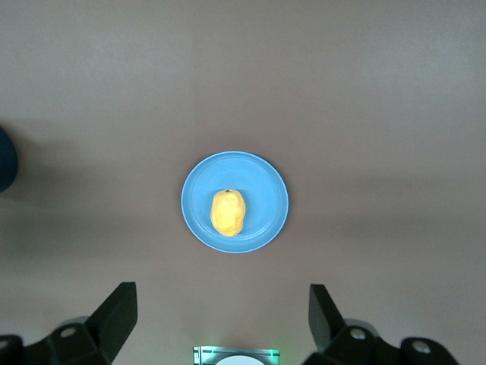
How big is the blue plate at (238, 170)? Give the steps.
Actual size ≈ 19.9 cm
Edge pixels: (181, 202), (288, 202)
Apparent size = 288 − 181 = 107 px
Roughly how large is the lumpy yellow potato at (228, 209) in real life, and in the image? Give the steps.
Actual size ≈ 8.1 cm
Edge pixels: (224, 234), (232, 190)
Apparent size = √((232 − 224)² + (234 − 190)²) = 45 px
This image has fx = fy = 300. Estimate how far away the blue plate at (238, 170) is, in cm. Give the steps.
Distance from the camera = focal length × actual size ÷ apparent size = 300 × 19.9 ÷ 107 = 55.8 cm
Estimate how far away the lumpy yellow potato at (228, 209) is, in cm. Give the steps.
Distance from the camera = focal length × actual size ÷ apparent size = 300 × 8.1 ÷ 45 = 54.0 cm
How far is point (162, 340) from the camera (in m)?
0.656
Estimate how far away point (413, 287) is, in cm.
59.4
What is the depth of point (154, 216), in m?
0.583
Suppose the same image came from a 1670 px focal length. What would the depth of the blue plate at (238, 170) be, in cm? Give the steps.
Distance from the camera = focal length × actual size ÷ apparent size = 1670 × 19.9 ÷ 107 = 310.6 cm
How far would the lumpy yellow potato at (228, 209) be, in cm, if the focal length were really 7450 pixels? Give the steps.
Distance from the camera = focal length × actual size ÷ apparent size = 7450 × 8.1 ÷ 45 = 1341.0 cm
